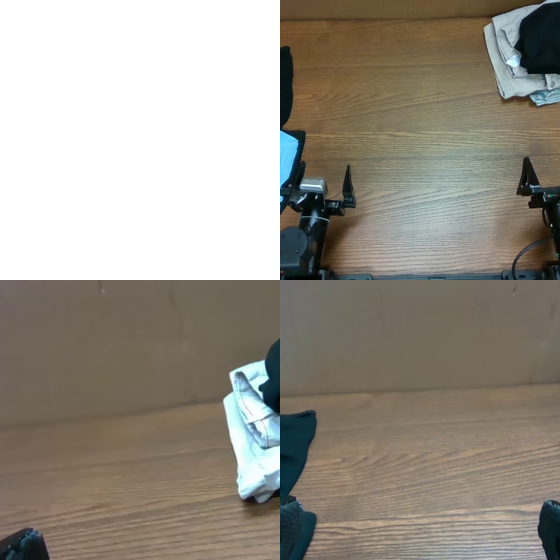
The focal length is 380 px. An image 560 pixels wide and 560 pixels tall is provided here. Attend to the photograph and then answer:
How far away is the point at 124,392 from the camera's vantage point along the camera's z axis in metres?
0.67

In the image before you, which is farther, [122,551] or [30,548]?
[122,551]

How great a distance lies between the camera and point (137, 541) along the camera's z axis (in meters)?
0.39

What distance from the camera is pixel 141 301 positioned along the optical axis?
0.58 metres

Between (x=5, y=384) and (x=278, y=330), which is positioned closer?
(x=278, y=330)

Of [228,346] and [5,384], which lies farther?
[5,384]

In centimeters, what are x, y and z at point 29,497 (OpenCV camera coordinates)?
(-13.7, 9.9, 52.5)

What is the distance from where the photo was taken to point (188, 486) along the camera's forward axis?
17.31 inches

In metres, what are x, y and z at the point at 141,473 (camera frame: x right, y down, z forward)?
(0.005, 0.069, 0.497)

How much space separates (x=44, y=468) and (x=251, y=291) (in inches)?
15.71

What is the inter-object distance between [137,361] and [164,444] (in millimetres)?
165

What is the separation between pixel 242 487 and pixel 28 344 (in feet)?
1.51

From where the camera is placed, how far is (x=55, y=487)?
1.729 ft

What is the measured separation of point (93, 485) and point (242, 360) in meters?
0.30

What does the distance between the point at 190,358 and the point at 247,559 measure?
1.199 ft

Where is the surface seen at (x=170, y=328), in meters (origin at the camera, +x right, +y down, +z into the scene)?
(0.049, -0.144, 0.589)

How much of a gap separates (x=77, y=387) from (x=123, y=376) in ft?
0.29

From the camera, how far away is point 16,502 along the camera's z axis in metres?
0.52

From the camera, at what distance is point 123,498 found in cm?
46.0

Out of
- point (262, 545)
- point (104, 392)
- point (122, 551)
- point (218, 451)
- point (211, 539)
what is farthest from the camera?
point (104, 392)

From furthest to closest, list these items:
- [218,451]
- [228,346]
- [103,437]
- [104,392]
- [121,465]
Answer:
[104,392] > [103,437] > [228,346] > [121,465] > [218,451]

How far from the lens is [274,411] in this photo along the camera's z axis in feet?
1.26

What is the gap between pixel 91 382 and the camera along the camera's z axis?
0.68 m
